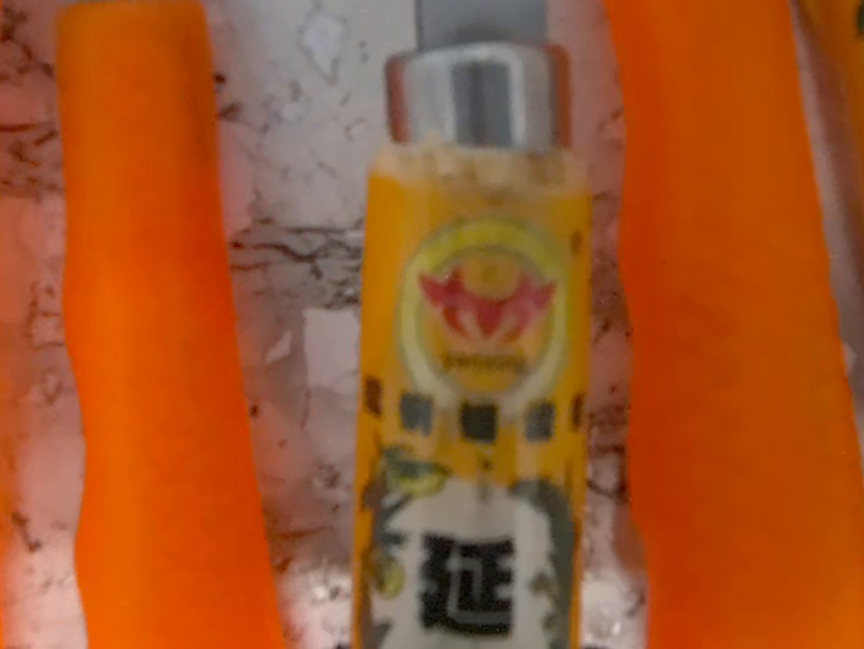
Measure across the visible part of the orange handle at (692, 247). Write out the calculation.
True span ≈ 1.9 cm
Endpoints: (620, 255), (820, 234)
Apparent span = √((820 - 620)² + (255 - 234)²) = 201 px
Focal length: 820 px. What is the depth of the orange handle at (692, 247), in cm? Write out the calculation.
Distance from the camera = focal length × true span / apparent span = 820 × 1.9 / 201 = 7.8 cm
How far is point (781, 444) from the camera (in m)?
0.080
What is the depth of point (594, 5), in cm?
9.2
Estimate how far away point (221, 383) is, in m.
0.093
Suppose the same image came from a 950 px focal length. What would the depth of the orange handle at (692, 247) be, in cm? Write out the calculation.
Distance from the camera = focal length × true span / apparent span = 950 × 1.9 / 201 = 9.0 cm
